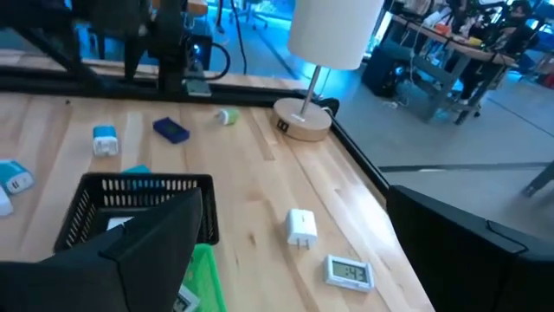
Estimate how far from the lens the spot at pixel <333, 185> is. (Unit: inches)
It's roughly 20.7 in from the lens.
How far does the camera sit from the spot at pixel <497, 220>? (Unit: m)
Maybe 2.014 m.
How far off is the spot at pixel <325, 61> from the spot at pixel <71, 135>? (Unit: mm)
I'd say 455 mm.
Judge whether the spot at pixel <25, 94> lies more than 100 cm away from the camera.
Nope
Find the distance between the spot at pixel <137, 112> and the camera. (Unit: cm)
The camera is 55.6 cm from the spot at pixel <137, 112>.
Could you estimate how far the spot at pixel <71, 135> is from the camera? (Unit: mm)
Depth: 460 mm.
